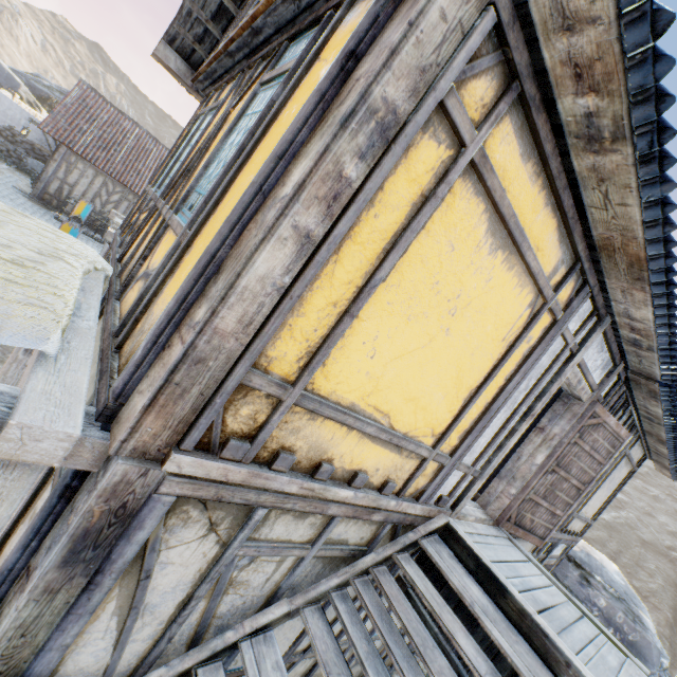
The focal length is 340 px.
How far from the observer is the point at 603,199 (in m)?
2.26

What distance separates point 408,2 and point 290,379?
196 cm

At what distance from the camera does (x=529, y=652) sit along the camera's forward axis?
2.69 meters

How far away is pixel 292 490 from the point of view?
7.72ft

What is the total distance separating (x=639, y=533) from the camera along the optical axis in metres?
36.5

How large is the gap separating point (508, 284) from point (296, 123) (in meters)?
1.94

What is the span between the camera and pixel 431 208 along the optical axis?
194cm

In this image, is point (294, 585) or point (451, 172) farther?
point (294, 585)

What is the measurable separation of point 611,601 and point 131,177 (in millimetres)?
25525

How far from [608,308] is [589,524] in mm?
8288

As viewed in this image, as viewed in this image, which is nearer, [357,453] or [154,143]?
[357,453]

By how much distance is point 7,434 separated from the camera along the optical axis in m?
1.41

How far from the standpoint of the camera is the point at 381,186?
177 cm

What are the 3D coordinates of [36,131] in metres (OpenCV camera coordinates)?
(-17.48, -11.97, 19.59)

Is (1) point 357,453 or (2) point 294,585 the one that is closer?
(1) point 357,453

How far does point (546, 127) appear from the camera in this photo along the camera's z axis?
82.9 inches

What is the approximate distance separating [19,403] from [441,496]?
3617 mm

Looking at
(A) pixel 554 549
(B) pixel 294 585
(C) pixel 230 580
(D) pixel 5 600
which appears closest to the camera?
(D) pixel 5 600

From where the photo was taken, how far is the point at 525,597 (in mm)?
3217

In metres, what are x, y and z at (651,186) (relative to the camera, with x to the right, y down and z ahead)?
(1.82, -0.88, 1.97)

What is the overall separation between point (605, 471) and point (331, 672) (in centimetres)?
732

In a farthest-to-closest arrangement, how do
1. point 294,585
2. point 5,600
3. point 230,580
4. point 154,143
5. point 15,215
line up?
point 154,143 → point 15,215 → point 294,585 → point 230,580 → point 5,600

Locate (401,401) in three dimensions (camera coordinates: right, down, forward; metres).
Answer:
(0.49, 0.49, 2.63)
